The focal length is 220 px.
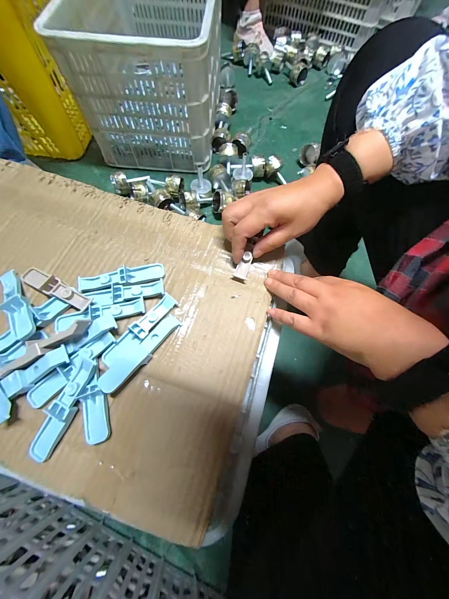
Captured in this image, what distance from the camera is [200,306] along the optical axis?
0.892ft

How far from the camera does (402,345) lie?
0.174 meters

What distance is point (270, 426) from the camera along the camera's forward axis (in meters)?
0.453

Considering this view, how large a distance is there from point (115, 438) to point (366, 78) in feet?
1.864

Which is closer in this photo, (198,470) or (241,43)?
(198,470)

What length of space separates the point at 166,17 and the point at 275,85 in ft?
1.492

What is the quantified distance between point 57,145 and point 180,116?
0.419m

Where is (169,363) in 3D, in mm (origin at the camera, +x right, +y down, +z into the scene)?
(-61, 71, 245)

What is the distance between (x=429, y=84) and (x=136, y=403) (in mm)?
415

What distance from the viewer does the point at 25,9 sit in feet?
1.549

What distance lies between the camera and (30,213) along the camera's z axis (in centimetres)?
31.0

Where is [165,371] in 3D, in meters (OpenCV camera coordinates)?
(-0.064, 0.078, 0.243)

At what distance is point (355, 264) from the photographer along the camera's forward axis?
0.627 metres

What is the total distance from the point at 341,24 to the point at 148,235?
136.2 cm

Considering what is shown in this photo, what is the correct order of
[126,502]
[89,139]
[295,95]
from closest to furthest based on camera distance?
[126,502] < [89,139] < [295,95]

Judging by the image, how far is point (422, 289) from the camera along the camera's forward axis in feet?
0.821

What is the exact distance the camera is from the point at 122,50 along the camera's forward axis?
0.477 metres

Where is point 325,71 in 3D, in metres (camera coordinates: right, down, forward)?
(0.434, -0.981, 0.960)

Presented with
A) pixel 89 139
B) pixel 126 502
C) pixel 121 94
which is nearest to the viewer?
pixel 126 502

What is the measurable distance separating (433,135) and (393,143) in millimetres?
31

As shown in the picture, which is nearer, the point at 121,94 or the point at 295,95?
the point at 121,94

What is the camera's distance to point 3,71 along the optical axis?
0.524 meters

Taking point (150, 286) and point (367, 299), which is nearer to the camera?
point (367, 299)
